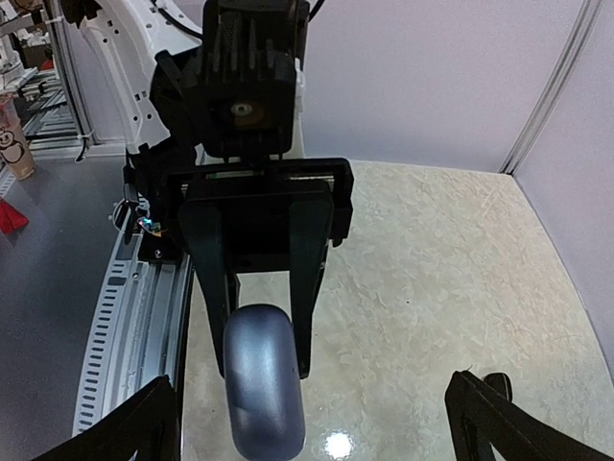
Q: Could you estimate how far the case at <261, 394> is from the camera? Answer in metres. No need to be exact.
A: Around 0.10 m.
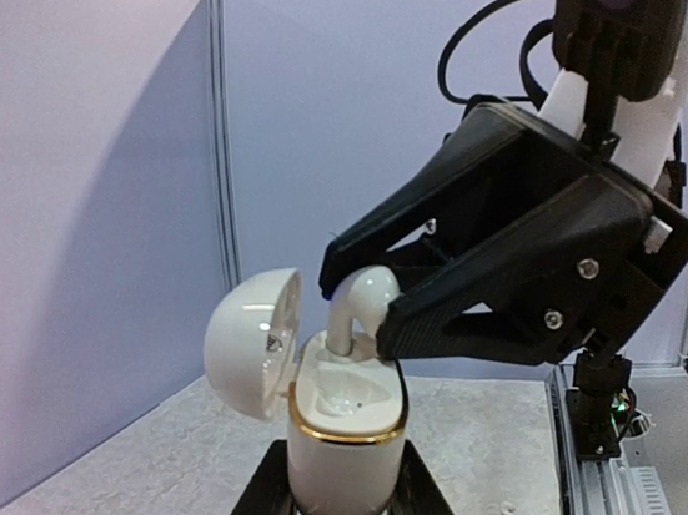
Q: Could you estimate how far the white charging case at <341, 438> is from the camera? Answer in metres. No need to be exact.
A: Around 0.07 m.
